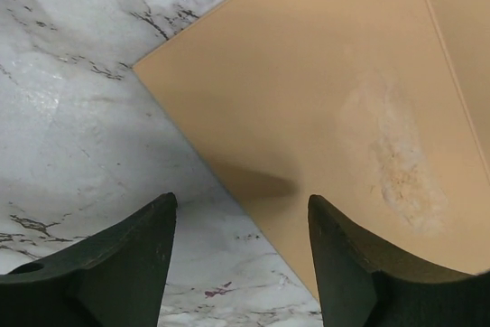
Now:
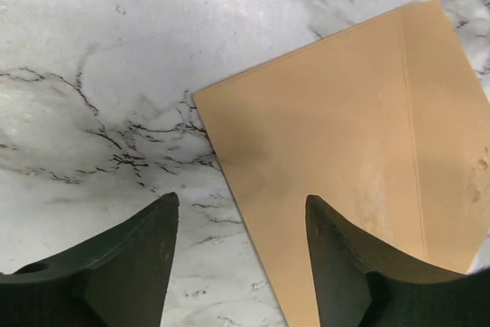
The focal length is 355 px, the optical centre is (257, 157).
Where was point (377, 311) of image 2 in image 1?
on the gripper
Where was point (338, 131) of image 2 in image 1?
[432, 43]
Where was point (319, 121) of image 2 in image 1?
[408, 27]
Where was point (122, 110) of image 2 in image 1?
out of view
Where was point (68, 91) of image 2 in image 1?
out of view
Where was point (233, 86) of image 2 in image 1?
out of view
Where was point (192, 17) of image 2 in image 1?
out of view
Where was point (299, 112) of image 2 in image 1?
[382, 12]
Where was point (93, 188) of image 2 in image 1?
[137, 88]
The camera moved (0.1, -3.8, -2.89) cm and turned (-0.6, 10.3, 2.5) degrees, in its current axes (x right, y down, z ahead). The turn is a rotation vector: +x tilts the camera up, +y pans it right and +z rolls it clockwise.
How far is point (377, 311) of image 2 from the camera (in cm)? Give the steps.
In image 1: it moves with the camera, so can't triangulate
Depth by eye ≈ 6.1 cm
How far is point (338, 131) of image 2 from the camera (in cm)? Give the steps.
In image 1: (432, 43)
Lens distortion: small
Without the rotation = (432, 43) rotated by (0.6, -10.3, -2.5) degrees = (354, 41)
Parallax in y = 41 − 131 = -90 px
Pixels from centre = 41 − 157 = -116 px
Depth = (focal length × move down − pixels from centre × move ahead) ÷ parallax = (355 × (-3.8) − (-116) × (-2.89)) ÷ (-90) = (-1349 − 335.24) ÷ (-90) = -1684.24 ÷ (-90) = 18.7 cm
